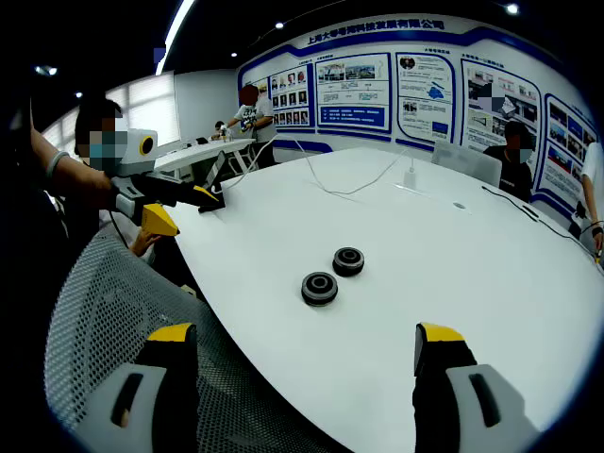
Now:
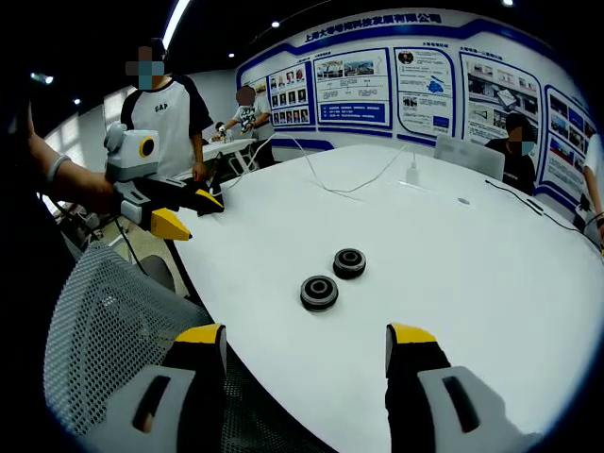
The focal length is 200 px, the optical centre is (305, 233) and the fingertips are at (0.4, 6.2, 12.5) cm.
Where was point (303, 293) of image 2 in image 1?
[304, 288]
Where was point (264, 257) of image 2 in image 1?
[265, 254]
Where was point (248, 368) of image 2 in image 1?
[253, 364]
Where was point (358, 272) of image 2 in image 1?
[357, 270]
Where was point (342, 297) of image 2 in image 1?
[341, 293]
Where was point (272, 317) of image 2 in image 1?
[273, 311]
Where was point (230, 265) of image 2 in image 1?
[231, 261]
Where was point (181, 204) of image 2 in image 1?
[179, 199]
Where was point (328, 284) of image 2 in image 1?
[329, 280]
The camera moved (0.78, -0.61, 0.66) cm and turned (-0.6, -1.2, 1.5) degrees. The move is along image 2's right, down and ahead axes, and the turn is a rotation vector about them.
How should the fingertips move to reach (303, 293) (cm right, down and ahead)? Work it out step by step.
Match in image 1: (304, 288)
Lens distortion: small
Corrected for the turn = (304, 288) rotated by (0.6, 1.2, -1.5) degrees = (310, 286)
Disparity in x = 310 - 303 = 7 px, too small to triangulate
Depth by eye ~ 21.3 cm
Right of the camera ~ -0.3 cm
Down from the camera ~ 6.6 cm
From the fingertips = (right, down, depth) - fingertips = (-0.3, 6.6, 21.3) - (0.4, 6.2, 12.5) = (-0.7, 0.4, 8.8) cm
Would the fingertips close on that exact spot? no
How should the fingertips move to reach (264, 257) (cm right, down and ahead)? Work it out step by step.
Match in image 1: (265, 254)
Lens distortion: small
Corrected for the turn = (265, 254) rotated by (0.6, 1.2, -1.5) degrees = (270, 253)
Disparity in x = 270 - 264 = 6 px, too small to triangulate
Depth by eye ~ 29.8 cm
Right of the camera ~ -6.2 cm
Down from the camera ~ 3.7 cm
From the fingertips = (right, down, depth) - fingertips = (-6.2, 3.7, 29.8) - (0.4, 6.2, 12.5) = (-6.6, -2.5, 17.3) cm
Would the fingertips close on that exact spot? no
